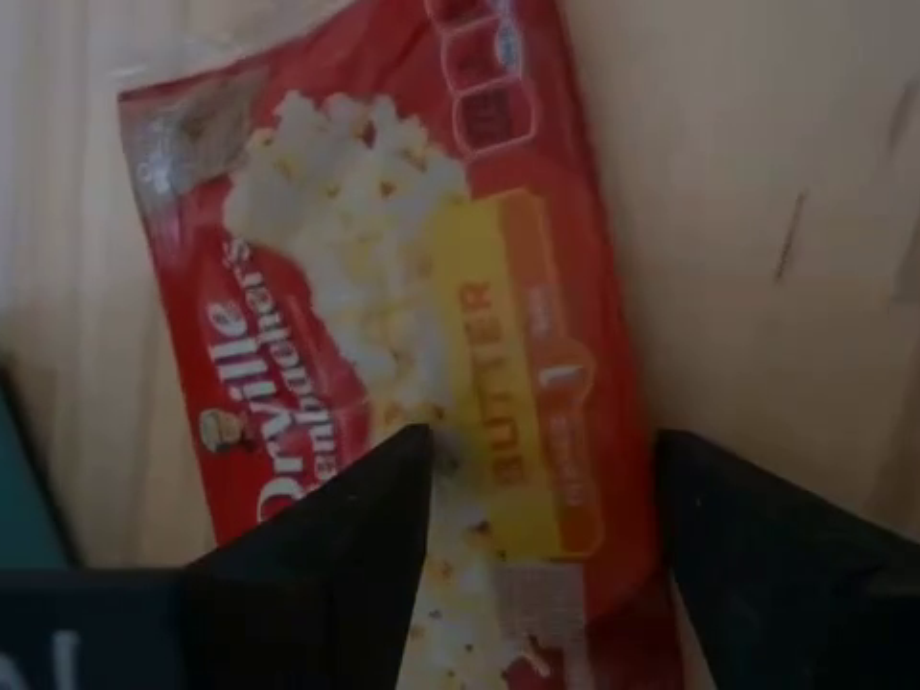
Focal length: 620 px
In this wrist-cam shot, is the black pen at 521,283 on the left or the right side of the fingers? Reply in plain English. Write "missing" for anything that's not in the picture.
missing
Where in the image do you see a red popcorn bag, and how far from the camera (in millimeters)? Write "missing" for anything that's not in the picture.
395,345, 116 mm
